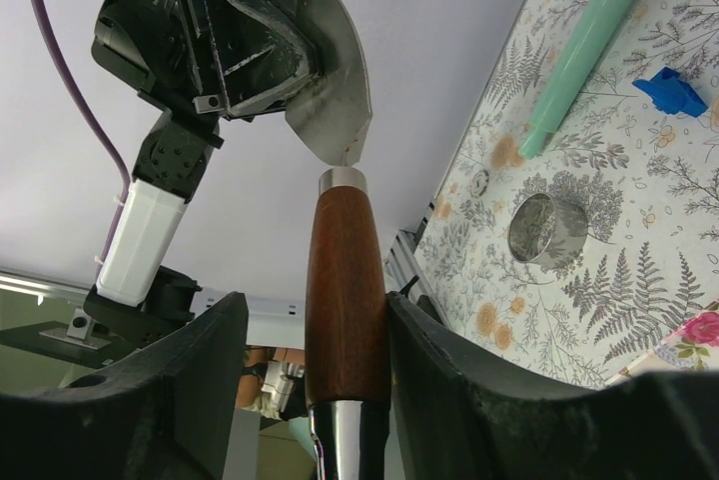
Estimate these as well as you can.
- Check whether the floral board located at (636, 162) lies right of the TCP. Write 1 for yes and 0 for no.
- 1
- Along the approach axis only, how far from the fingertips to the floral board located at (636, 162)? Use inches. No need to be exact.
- 8 in
